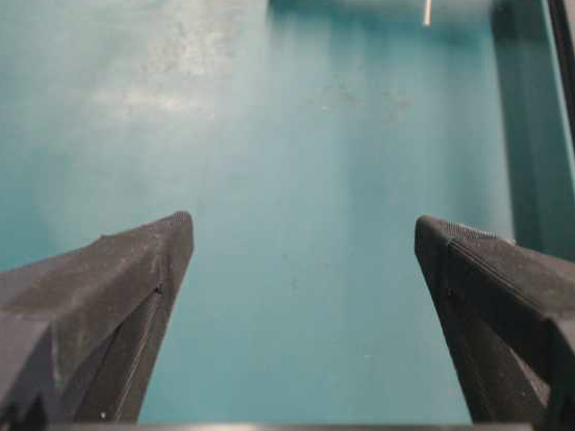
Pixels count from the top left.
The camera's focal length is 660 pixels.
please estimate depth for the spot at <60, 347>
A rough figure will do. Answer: The spot at <60, 347> sits about 93 millimetres away.
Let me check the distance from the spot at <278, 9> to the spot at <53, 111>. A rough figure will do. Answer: Roughly 144 millimetres.
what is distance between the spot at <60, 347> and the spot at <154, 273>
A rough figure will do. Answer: I get 44 millimetres.
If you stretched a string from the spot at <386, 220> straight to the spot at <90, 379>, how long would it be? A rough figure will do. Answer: Close to 209 millimetres.
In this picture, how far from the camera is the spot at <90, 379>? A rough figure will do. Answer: Approximately 129 millimetres.
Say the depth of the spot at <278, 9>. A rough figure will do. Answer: I'd say 393 millimetres.
